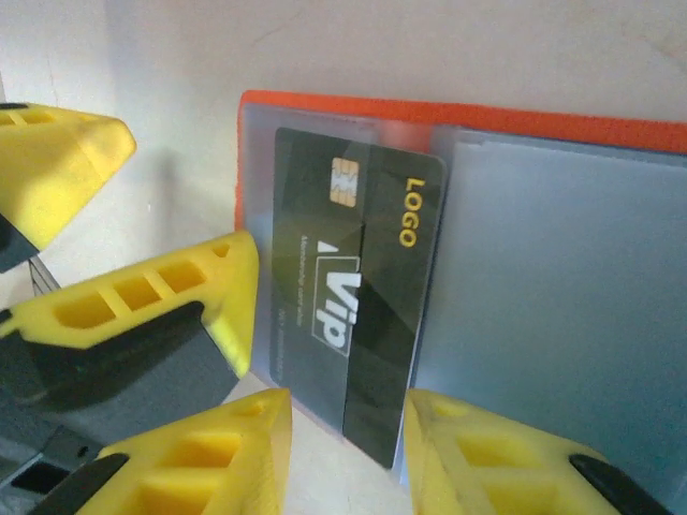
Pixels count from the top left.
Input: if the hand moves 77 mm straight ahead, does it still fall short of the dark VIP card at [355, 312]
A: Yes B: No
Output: B
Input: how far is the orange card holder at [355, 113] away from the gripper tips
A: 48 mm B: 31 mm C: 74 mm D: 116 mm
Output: C
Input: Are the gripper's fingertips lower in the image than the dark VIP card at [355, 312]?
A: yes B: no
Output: A
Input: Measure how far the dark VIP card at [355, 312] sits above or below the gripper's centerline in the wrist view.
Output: Up: 3 mm.
